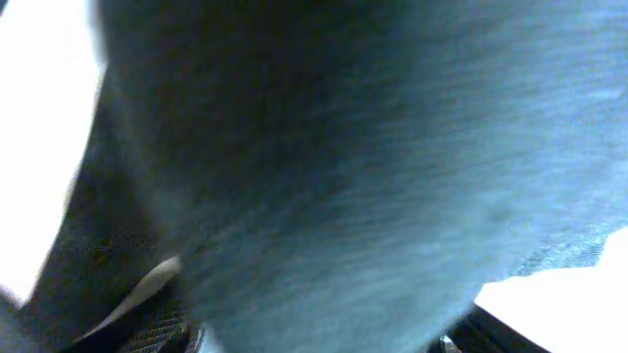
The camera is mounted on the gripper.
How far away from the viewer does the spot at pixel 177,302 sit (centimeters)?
Depth: 8.4 cm.

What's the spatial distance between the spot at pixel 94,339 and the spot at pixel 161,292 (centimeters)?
Approximately 2.0 cm.

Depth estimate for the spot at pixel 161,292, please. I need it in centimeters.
Depth: 7.7 cm.

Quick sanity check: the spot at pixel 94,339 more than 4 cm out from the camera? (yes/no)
yes

